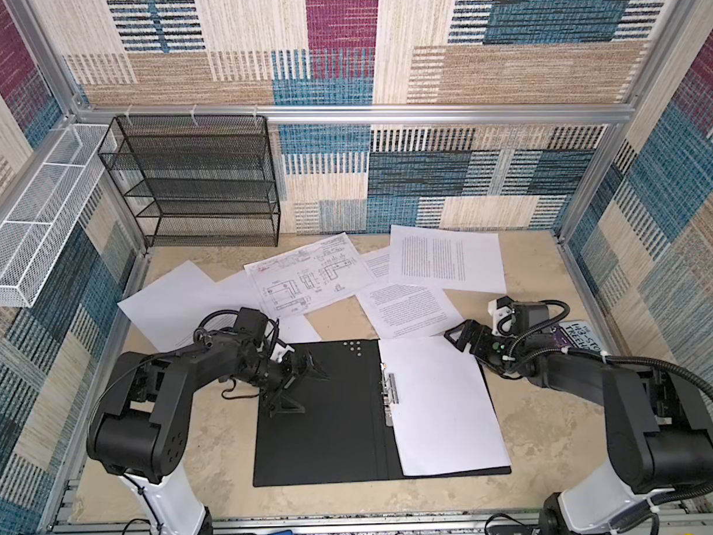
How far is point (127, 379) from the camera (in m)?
0.509
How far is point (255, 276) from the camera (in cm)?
115.9
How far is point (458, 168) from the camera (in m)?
1.122
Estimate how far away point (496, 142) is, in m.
1.060
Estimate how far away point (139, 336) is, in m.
1.040
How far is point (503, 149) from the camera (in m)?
1.077
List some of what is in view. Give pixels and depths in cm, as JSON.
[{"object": "black wire mesh shelf", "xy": [188, 180], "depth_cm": 112.8}]
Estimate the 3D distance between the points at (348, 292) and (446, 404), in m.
0.357
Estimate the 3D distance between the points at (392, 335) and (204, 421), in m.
0.449
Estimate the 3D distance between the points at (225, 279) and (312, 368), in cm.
43.5
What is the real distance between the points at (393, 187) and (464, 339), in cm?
47.1
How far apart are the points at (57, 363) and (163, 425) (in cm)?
54.7
